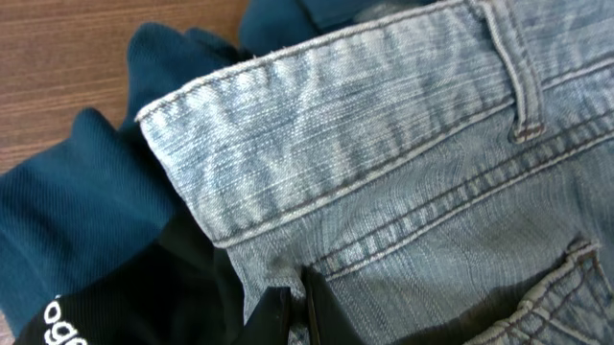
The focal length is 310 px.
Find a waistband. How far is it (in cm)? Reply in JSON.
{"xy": [286, 128], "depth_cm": 11.8}
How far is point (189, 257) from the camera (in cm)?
12.7
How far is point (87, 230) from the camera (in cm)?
12.7
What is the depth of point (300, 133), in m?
0.119
